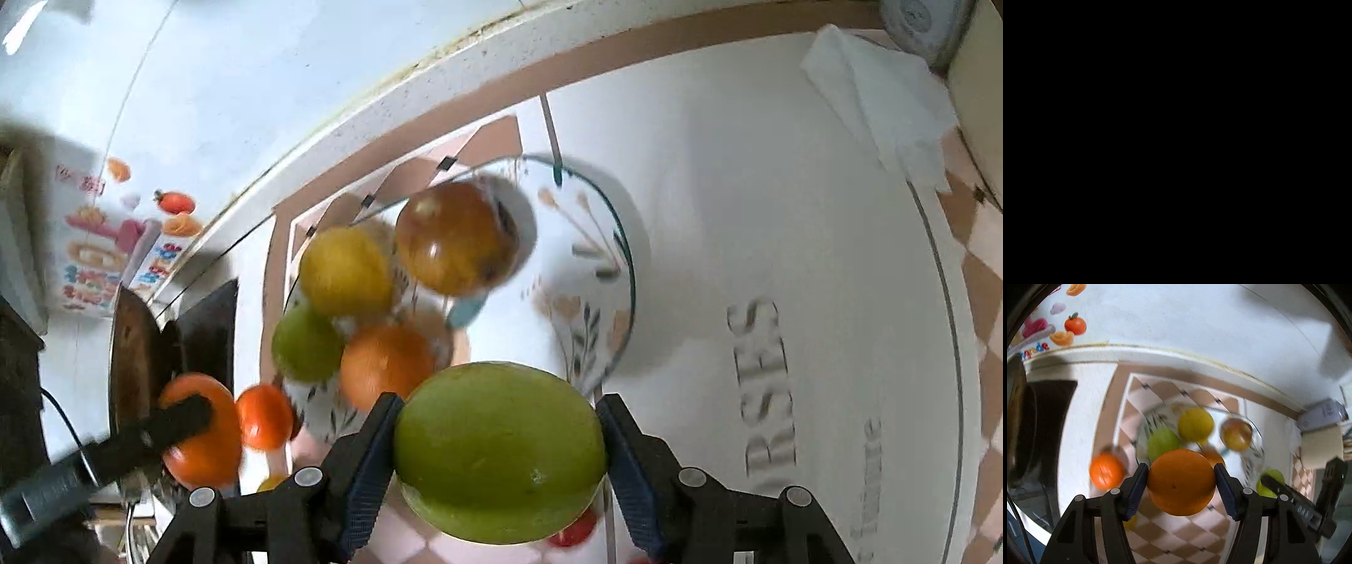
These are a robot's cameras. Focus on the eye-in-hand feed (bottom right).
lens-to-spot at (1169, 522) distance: 8.4 inches
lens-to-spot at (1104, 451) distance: 8.5 inches
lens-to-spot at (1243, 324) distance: 5.9 inches
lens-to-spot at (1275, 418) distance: 13.1 inches
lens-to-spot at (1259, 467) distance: 9.9 inches
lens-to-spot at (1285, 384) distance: 10.7 inches
